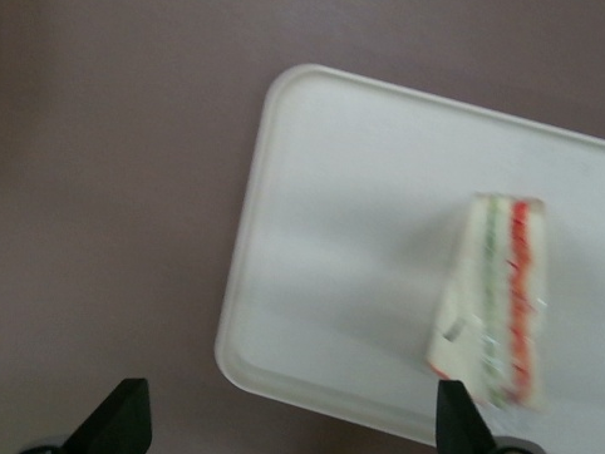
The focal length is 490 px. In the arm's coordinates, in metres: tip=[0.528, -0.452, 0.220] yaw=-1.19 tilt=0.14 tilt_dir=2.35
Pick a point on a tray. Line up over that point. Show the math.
Tray: pixel (344, 248)
Where the gripper would land: (351, 236)
Gap right in the image ≈ -0.006 m
Gap up in the image ≈ -0.009 m
Image right, in the arm's axes = (cos(yaw), sin(yaw)) = (cos(-1.19), sin(-1.19)) = (0.372, -0.928)
Image up, in the arm's axes = (-sin(yaw), cos(yaw)) = (0.928, 0.372)
Move = gap right × image right + gap up × image up = -0.006 × (0.372, -0.928) + (-0.009) × (0.928, 0.372) = (-0.011, 0.002) m
New position = tip + move = (0.528, -0.452) + (-0.011, 0.002) = (0.517, -0.450) m
Distance to move = √((-0.011)² + 0.002²) = 0.011 m
Lined up before the move (within 0.02 m)? 0.011 < 0.02, so yes
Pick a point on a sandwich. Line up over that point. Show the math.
Sandwich: pixel (498, 301)
Where the gripper would land: (351, 236)
Gap right in the image ≈ 0.105 m
Gap up in the image ≈ -0.037 m
Image right, in the arm's axes = (cos(yaw), sin(yaw)) = (cos(-1.19), sin(-1.19)) = (0.372, -0.928)
Image up, in the arm's axes = (-sin(yaw), cos(yaw)) = (0.928, 0.372)
Move = gap right × image right + gap up × image up = 0.105 × (0.372, -0.928) + (-0.037) × (0.928, 0.372) = (0.005, -0.111) m
New position = tip + move = (0.528, -0.452) + (0.005, -0.111) = (0.533, -0.563) m
Distance to move = √(0.005² + (-0.111)²) = 0.111 m
Lined up before the move (within 0.02 m)? 0.111 ≥ 0.02, so no
